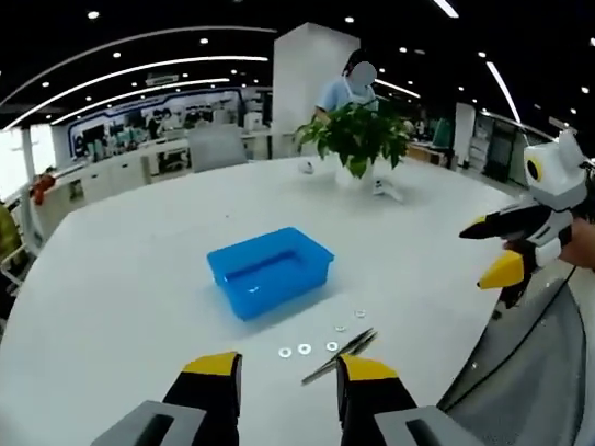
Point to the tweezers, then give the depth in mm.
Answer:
[325,367], 234 mm

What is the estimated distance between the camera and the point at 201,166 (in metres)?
1.579

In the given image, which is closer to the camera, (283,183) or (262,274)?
(262,274)

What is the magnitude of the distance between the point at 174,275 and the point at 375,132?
0.657m

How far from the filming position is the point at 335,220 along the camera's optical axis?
57.7cm

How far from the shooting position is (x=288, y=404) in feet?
0.624

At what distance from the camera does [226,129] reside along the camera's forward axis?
5.545 feet

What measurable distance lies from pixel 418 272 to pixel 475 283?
0.455 feet

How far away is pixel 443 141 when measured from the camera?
1.515 meters

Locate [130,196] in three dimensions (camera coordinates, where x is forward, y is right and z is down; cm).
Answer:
(76.9, -67.9, -12.4)

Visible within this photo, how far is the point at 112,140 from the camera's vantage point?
356.2cm

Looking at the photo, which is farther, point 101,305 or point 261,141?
point 261,141

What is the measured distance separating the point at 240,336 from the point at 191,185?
0.721m

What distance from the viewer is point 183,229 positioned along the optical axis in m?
0.523

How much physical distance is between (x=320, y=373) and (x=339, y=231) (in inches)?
13.58

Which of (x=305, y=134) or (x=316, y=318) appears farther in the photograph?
(x=305, y=134)

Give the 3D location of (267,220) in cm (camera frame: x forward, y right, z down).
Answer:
(56.9, -7.3, -0.6)

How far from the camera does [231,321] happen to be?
294 millimetres
